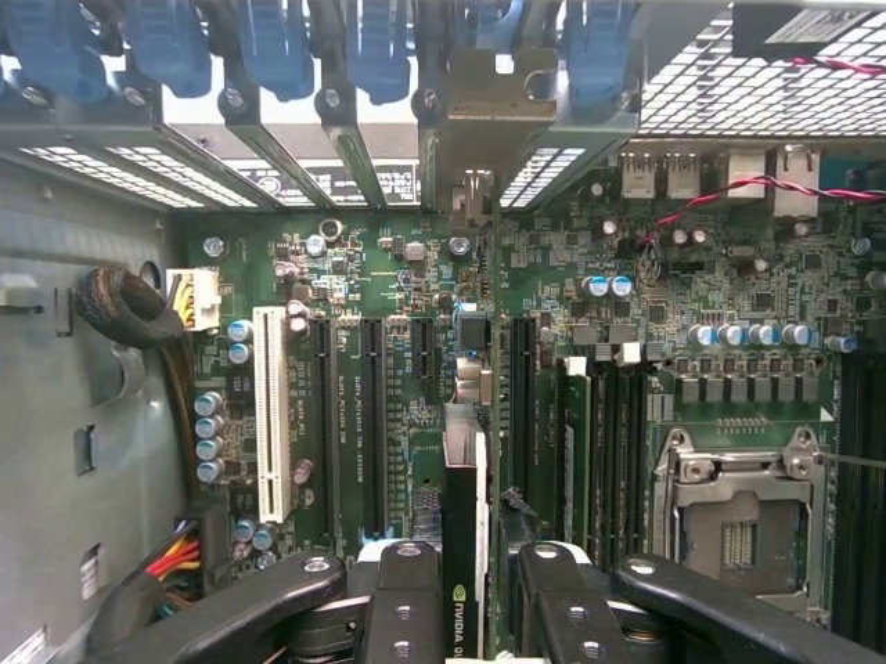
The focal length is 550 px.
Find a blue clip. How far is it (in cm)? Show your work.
Position in the image: (277, 40)
Opposite edges: (242, 55), (306, 42)
Apparent span = √((306 - 242)² + (55 - 42)²) = 65 px
Real span ≈ 1.2 cm
Depth = focal length × real span / apparent span = 550 × 1.2 / 65 = 10.2 cm
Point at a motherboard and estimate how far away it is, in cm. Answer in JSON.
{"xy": [417, 275], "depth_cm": 22.5}
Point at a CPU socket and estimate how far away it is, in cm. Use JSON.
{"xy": [741, 520], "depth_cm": 23.3}
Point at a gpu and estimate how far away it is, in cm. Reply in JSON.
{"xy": [465, 506], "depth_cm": 12.6}
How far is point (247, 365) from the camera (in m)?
0.22
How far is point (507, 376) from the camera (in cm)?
22.6
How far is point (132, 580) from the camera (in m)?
0.18
